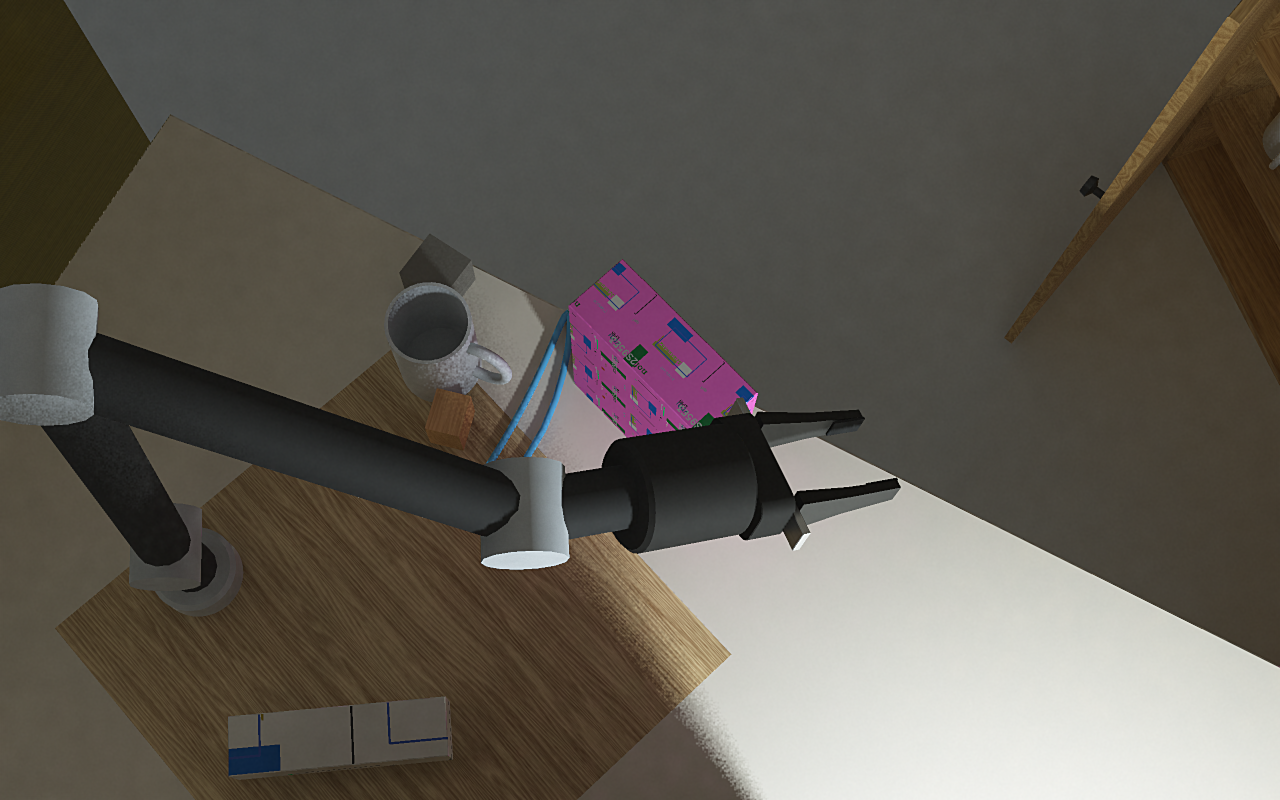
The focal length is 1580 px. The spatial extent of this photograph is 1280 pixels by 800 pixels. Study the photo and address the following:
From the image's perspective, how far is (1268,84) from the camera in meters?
2.26

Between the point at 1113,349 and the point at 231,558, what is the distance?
147.6 cm

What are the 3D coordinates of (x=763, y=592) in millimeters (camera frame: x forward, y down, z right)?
(1349, 164, 105)

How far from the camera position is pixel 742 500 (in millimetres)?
1008

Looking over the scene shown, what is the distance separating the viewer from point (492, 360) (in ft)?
4.31

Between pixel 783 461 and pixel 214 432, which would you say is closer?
pixel 214 432

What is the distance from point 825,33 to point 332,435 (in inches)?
70.07

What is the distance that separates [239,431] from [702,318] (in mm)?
1532

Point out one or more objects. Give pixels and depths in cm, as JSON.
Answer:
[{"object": "mug", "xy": [434, 335], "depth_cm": 141.0}]

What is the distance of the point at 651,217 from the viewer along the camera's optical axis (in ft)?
7.86

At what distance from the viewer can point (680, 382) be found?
3.936 feet

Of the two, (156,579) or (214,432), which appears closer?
(214,432)

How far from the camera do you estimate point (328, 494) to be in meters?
1.37

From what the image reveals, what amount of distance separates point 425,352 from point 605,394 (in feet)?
0.59

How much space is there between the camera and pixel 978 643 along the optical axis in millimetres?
1339

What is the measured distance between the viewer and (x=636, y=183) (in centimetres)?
241.1

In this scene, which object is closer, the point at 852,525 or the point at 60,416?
the point at 60,416

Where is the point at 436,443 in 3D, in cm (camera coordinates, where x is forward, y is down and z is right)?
(138.2, 3.8, -17.8)
